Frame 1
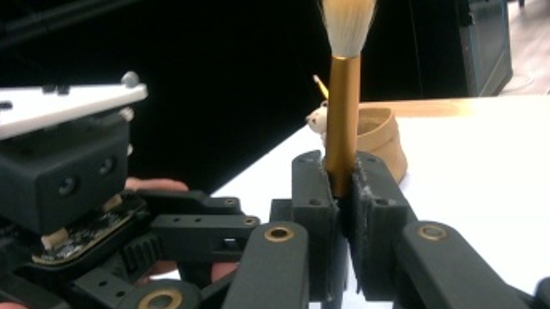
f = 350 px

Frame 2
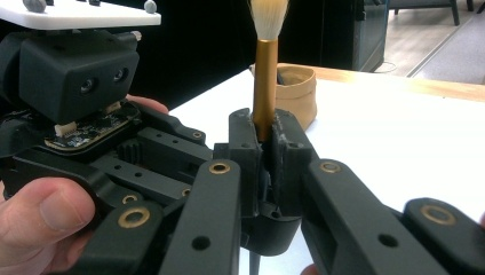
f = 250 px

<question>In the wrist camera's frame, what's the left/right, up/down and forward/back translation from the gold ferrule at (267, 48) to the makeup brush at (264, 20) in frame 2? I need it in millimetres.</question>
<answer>left by 1 mm, up by 8 mm, back by 6 mm</answer>
